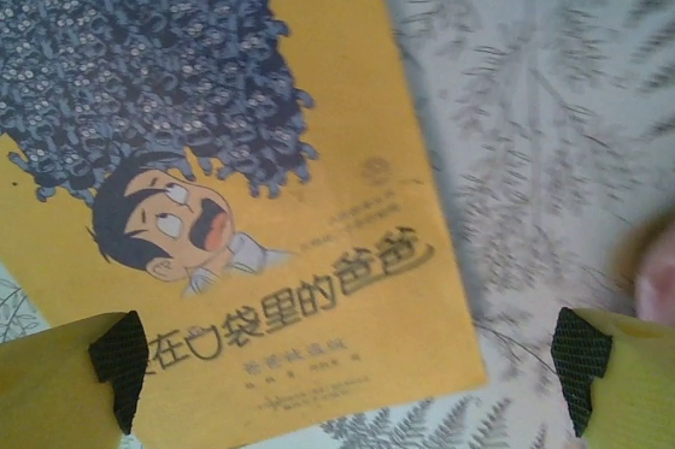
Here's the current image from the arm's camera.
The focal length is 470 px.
the book at 192,112 in-plane TCP correction (centimeters; positive means right and up) ... (-5, 2)
fingers to the book at 192,112 forward along the gripper's pointing direction (centimeters) ... 7
